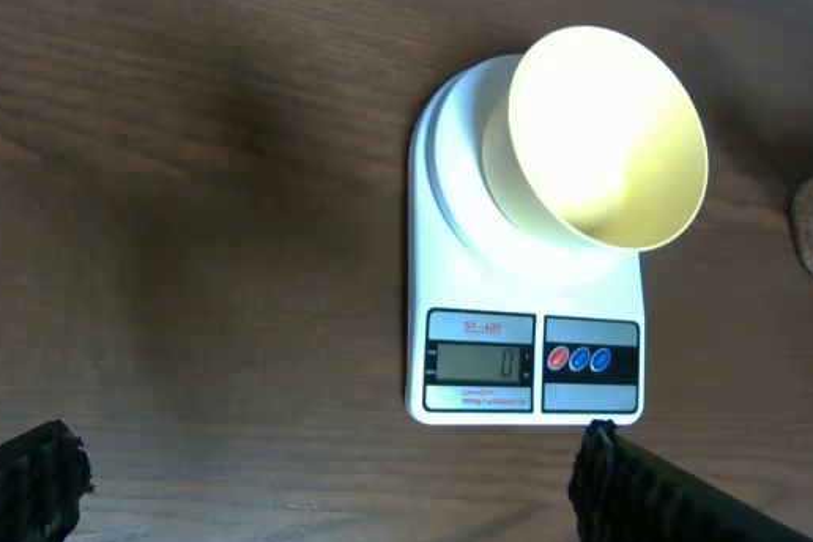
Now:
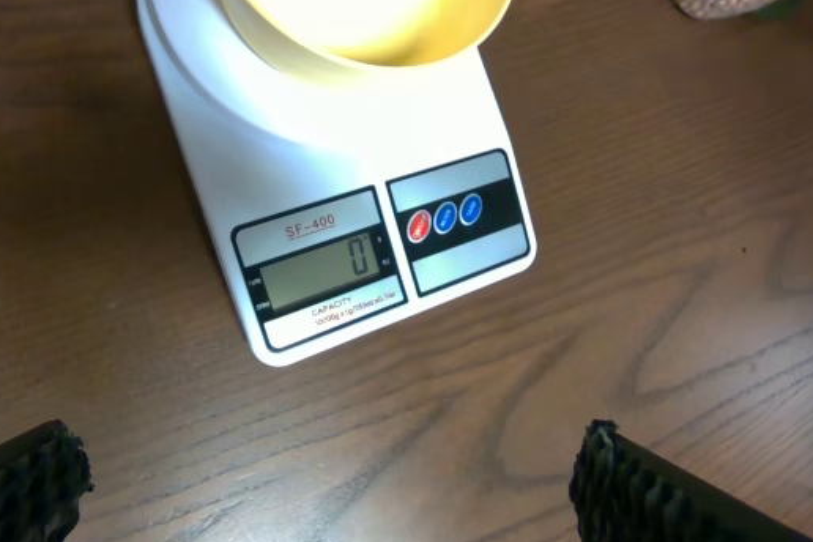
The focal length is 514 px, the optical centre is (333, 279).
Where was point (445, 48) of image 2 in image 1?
[628, 239]
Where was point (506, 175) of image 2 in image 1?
[634, 344]
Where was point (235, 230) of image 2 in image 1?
[431, 310]
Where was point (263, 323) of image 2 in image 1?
[426, 385]
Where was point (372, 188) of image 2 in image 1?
[534, 316]
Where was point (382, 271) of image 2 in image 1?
[521, 381]
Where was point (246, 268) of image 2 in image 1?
[429, 340]
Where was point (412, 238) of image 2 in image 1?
[550, 365]
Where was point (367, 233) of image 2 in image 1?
[519, 348]
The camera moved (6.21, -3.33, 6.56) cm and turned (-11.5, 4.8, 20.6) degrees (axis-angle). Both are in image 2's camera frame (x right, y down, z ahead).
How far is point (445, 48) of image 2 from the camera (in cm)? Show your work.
In image 1: (628, 239)
Lens distortion: small
Without the rotation = (628, 239) rotated by (11.5, -4.8, -20.6) degrees = (537, 41)
Disparity in x = 537 - 445 = 92 px
Pixels from centre = 537 - 333 = 204 px
Depth = (focal length × move right - pixels from centre × move ahead) / disparity = (514 × 6.21 - 204 × 6.56) / 92 = (3191.94 - 1338.24) / 92 = 1853.7 / 92 = 20.1 cm
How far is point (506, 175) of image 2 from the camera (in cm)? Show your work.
In image 1: (634, 344)
Lens distortion: small
Without the rotation = (634, 344) rotated by (11.5, -4.8, -20.6) degrees = (569, 143)
Disparity in x = 569 - 506 = 63 px
Pixels from centre = 569 - 333 = 236 px
Depth = (focal length × move right - pixels from centre × move ahead) / disparity = (514 × 6.21 - 236 × 6.56) / 63 = (3191.94 - 1548.16) / 63 = 1643.78 / 63 = 26.1 cm
